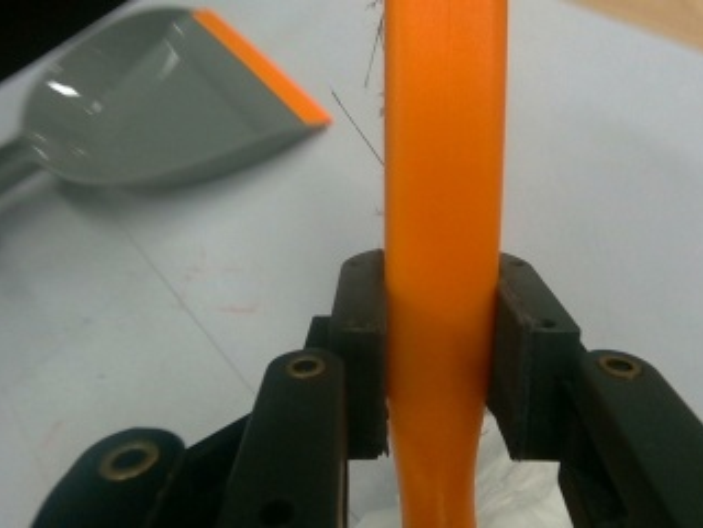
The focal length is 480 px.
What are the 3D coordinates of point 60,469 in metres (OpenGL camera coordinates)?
(-0.129, -0.092, -0.222)

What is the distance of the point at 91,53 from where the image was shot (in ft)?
1.129

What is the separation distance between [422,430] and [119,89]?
348 mm

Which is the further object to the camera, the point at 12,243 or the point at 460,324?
the point at 12,243

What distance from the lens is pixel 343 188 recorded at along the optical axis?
0.861 feet

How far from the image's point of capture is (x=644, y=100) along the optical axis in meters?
0.243

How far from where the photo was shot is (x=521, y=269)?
95 mm

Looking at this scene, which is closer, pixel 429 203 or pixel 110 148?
pixel 429 203

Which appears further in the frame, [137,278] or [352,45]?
[352,45]

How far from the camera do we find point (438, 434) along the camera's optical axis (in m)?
0.093

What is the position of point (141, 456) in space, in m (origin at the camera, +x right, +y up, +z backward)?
(-0.026, -0.024, -0.061)

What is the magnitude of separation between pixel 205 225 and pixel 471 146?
216 millimetres

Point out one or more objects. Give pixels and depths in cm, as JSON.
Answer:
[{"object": "dustpan", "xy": [161, 108], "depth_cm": 32.9}]

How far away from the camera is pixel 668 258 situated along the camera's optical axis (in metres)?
0.200

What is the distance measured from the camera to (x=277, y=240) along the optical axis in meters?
0.256

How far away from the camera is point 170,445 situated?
0.062 metres

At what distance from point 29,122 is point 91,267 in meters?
0.101

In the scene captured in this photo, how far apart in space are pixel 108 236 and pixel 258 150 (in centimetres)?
10.0
